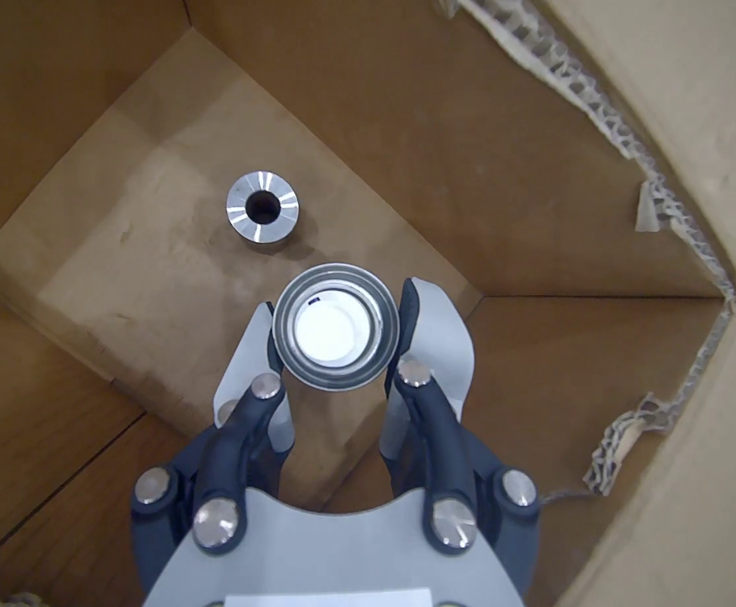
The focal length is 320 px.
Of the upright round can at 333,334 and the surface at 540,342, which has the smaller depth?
The upright round can at 333,334, by the look of it.
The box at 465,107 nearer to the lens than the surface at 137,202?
yes
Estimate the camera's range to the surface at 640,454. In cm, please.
Somewhere near 11.1 centimetres.
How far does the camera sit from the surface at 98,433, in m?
Depth: 0.161 metres.
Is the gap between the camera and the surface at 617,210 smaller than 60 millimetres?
no
